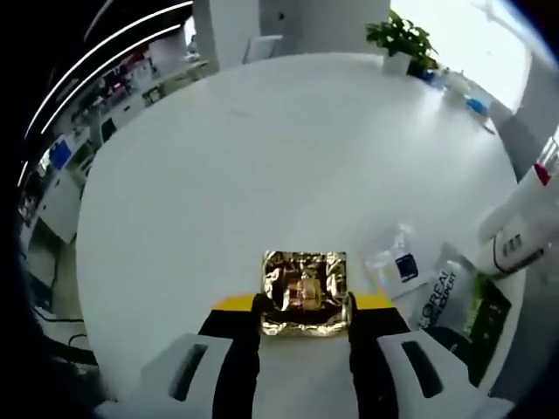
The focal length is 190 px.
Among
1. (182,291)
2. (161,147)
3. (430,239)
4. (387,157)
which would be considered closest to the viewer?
(182,291)

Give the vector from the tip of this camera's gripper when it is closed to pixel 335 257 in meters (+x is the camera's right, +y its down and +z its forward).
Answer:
(0.029, -0.021, 0.000)

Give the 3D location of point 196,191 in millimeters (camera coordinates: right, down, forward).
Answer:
(-119, -28, 194)

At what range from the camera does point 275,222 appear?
16.9 cm

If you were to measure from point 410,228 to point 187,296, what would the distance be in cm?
21.9

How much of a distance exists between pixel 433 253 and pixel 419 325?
7.2 cm

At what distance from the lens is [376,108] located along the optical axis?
30.8 cm

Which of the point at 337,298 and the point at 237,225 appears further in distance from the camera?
the point at 237,225

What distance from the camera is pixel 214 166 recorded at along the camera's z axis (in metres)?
0.216

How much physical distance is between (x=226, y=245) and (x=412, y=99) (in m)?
0.576

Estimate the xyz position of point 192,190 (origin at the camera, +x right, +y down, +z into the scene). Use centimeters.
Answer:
(-12.5, -2.9, 19.5)

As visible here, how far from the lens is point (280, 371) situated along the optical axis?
0.325ft

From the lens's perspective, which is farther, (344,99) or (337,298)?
(344,99)

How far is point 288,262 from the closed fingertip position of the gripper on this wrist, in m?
0.018

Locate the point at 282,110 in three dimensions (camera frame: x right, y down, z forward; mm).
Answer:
(-26, -189, 295)

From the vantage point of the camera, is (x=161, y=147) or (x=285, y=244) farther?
(x=161, y=147)

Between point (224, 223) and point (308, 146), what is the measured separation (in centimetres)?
14.3

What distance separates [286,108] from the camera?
11.77 inches

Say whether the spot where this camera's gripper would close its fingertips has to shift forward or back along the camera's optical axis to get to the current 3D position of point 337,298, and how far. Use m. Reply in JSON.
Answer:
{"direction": "back", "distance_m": 0.018}

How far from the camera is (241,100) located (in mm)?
338

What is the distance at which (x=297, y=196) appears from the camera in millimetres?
184

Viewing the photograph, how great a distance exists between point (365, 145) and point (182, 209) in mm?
247

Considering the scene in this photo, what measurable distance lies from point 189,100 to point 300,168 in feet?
1.552

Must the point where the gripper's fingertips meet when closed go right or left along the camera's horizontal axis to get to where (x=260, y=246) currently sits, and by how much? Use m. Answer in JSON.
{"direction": "left", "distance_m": 0.029}

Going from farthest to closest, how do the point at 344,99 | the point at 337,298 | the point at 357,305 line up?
the point at 344,99 → the point at 337,298 → the point at 357,305

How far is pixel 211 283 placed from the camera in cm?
13.7

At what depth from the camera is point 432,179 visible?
0.198m
